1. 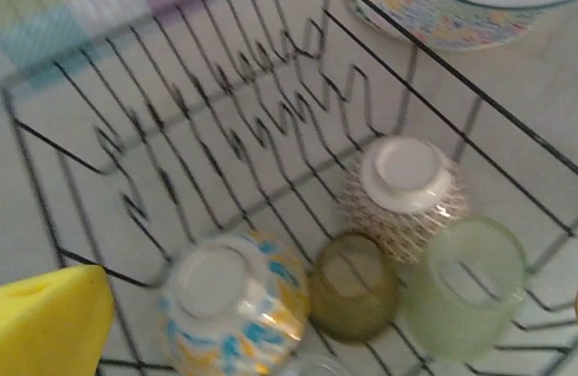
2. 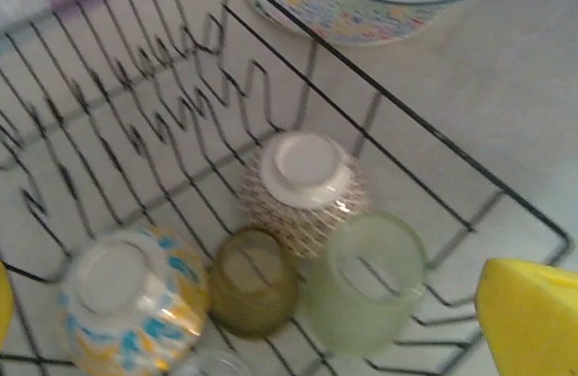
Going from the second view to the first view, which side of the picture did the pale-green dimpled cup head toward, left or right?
Right
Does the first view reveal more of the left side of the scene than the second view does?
Yes
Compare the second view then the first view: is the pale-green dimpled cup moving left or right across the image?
Right
